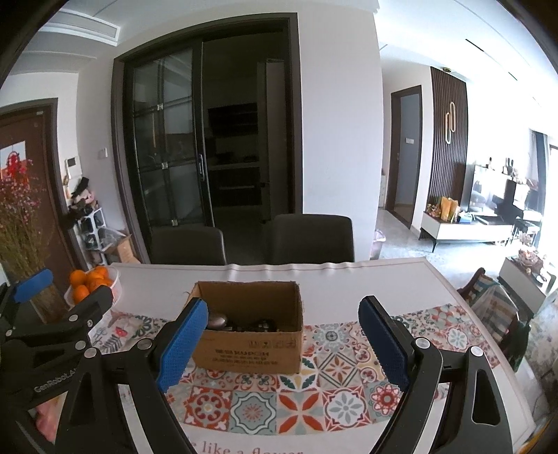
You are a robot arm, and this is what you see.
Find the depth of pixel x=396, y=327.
Around 8cm
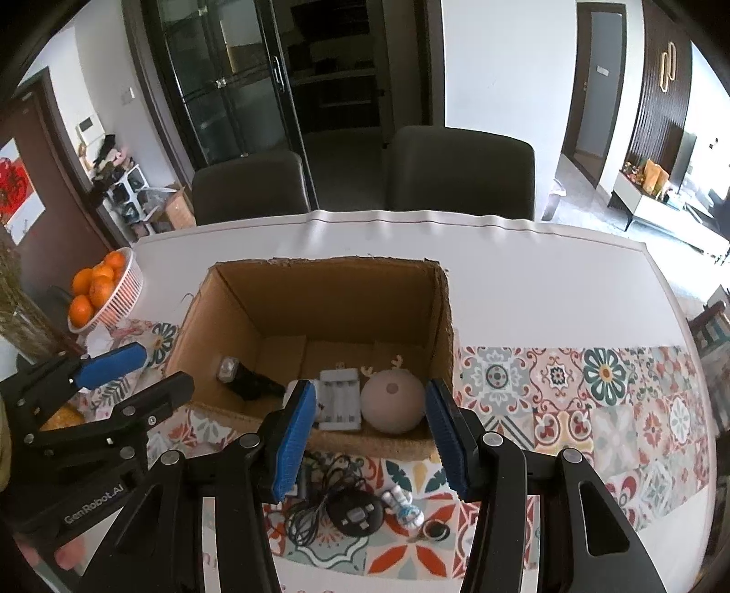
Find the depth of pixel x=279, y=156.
Around 54cm
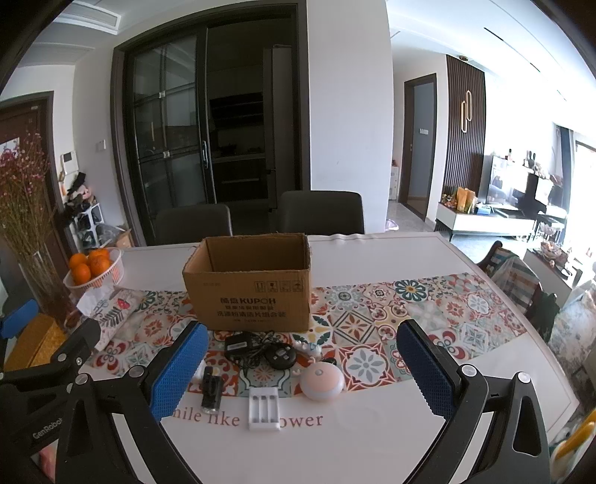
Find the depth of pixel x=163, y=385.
Around 6cm
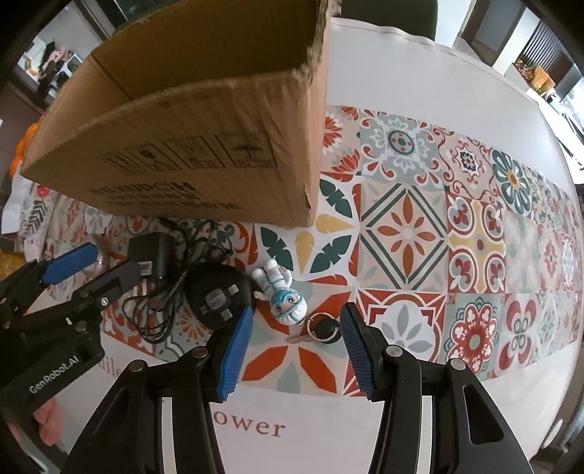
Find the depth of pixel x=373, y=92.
Around 21cm
